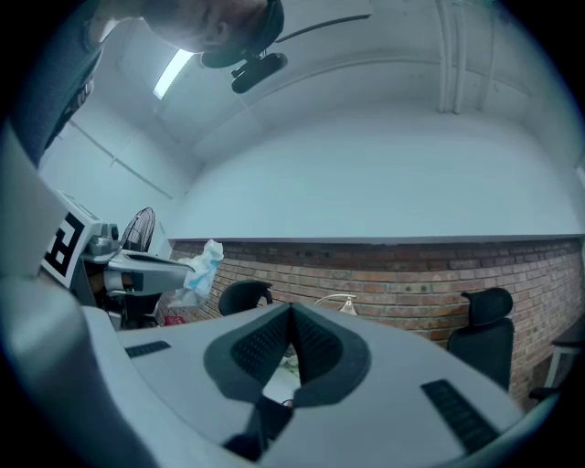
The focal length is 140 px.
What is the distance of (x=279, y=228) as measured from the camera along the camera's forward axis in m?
0.867

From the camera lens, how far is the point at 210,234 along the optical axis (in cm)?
120.3

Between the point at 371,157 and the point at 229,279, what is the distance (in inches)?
55.91

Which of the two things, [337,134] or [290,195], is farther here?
[337,134]

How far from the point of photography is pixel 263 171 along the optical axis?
1.244 metres

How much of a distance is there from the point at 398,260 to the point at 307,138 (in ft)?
4.250

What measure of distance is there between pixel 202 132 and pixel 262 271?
2.630 metres

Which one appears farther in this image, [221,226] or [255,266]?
[221,226]

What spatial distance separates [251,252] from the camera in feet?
3.519

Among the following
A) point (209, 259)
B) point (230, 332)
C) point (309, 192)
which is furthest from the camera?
point (309, 192)

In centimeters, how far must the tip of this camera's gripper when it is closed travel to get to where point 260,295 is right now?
54.4

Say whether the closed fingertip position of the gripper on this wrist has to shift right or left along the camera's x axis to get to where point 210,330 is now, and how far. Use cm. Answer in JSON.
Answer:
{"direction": "left", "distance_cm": 3.7}

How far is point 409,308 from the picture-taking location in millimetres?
500

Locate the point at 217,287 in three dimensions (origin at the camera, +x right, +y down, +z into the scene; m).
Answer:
(-0.674, 0.463, 1.094)

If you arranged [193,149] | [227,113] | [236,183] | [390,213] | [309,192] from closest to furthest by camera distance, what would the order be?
[390,213], [309,192], [236,183], [227,113], [193,149]

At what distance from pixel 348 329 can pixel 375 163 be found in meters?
1.014

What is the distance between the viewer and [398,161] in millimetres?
697

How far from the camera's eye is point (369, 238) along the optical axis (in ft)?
2.034

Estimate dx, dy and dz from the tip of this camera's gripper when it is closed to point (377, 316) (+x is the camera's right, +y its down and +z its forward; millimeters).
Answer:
(418, 344, 449)

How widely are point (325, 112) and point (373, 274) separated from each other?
5.935 feet

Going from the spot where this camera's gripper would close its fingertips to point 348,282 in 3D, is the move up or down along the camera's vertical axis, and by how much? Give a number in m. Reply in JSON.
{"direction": "down", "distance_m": 0.201}

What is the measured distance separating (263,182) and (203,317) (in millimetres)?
1352

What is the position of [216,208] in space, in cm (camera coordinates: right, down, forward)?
(-82.4, -28.6, 135.7)

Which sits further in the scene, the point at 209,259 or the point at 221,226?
the point at 221,226

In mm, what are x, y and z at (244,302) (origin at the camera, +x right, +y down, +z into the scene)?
(-201, 277, 523)

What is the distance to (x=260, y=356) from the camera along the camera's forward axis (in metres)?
0.066

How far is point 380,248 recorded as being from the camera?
678 mm
